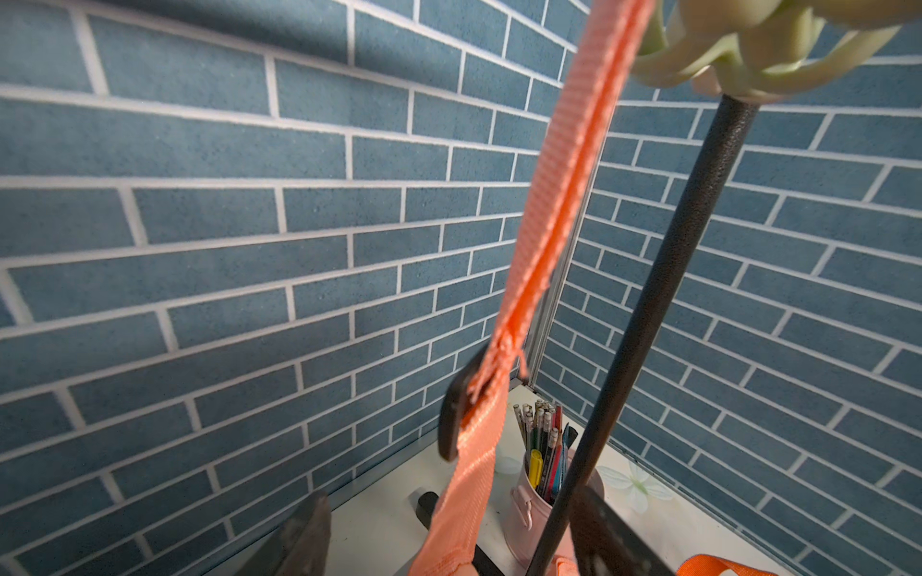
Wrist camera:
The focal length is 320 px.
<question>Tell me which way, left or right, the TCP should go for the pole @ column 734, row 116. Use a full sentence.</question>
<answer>With respect to the fingers, the pole @ column 734, row 116 is located on the right.</answer>
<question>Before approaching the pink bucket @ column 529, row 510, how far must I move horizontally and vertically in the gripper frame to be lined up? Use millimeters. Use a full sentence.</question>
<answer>The in-plane displacement from the gripper axis to the pink bucket @ column 529, row 510 amounts to 86mm to the right and 255mm down.</answer>
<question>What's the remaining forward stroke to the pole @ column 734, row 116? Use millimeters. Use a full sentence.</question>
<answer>The approach depth from the fingertips to the pole @ column 734, row 116 is about 109mm.</answer>
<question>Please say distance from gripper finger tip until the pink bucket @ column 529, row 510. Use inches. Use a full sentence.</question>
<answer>The pink bucket @ column 529, row 510 sits 12.3in from the gripper's fingertips.</answer>
